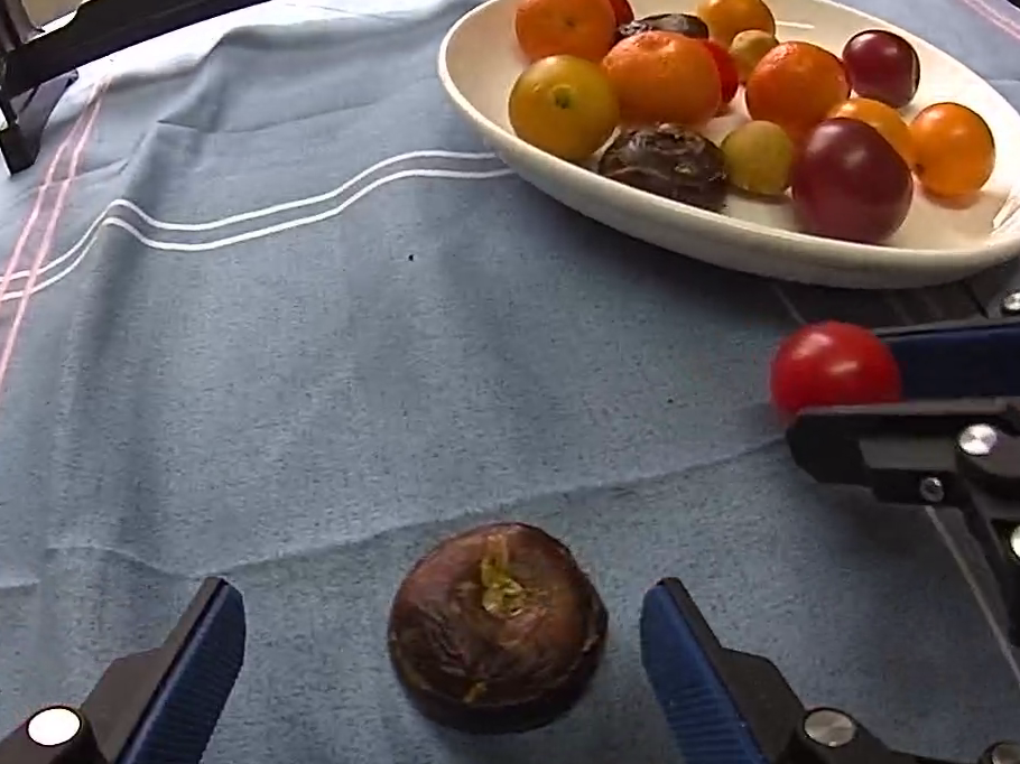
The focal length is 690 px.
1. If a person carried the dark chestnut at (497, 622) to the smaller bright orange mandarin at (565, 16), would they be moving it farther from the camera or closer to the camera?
farther
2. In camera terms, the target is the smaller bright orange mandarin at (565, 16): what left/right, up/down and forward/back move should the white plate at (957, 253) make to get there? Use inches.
left 4 inches, up 5 inches and forward 4 inches
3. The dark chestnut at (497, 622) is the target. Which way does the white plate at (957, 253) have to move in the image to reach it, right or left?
left
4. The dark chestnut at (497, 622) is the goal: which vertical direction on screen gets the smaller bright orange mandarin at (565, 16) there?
down
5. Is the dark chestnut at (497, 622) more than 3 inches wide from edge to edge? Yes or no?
no
